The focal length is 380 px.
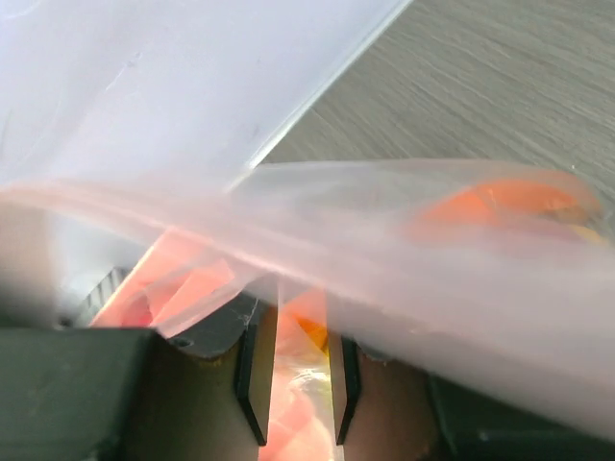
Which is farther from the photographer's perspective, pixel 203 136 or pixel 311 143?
pixel 203 136

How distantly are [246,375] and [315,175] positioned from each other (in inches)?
15.42

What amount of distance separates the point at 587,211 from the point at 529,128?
0.088 m

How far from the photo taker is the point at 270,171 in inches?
19.37

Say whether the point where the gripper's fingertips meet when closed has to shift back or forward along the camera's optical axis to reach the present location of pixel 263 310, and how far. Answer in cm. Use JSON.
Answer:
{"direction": "back", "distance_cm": 5.1}

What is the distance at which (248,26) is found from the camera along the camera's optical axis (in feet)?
1.476

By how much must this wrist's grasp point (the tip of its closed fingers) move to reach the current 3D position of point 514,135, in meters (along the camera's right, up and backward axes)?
(0.185, 0.102, -0.182)

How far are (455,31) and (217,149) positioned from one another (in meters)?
0.341

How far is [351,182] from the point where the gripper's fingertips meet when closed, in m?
0.290

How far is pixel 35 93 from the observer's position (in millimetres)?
397

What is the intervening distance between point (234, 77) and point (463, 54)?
0.276 meters

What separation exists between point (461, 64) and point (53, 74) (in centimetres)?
42.6

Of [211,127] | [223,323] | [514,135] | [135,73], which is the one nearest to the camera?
[223,323]

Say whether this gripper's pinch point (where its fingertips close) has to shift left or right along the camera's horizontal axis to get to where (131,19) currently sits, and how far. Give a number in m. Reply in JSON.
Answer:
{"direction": "left", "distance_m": 0.184}

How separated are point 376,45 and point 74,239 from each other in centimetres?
49.9

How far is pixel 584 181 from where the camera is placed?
0.955 ft

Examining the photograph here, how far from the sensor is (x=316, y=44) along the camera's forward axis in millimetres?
507

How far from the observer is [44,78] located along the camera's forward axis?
1.284ft

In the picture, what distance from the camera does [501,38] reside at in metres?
0.368

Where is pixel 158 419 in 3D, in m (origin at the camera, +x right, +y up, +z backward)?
(-0.016, -0.020, -0.039)

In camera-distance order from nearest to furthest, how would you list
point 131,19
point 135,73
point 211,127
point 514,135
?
1. point 514,135
2. point 131,19
3. point 135,73
4. point 211,127

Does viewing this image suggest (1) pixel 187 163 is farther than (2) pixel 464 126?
Yes

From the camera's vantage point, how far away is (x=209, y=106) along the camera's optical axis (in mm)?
499

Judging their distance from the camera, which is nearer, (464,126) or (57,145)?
(464,126)

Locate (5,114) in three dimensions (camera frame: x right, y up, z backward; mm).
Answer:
(-324, 123, -398)

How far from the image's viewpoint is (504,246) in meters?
0.319

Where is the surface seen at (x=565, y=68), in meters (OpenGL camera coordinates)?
(0.225, 0.141, -0.326)
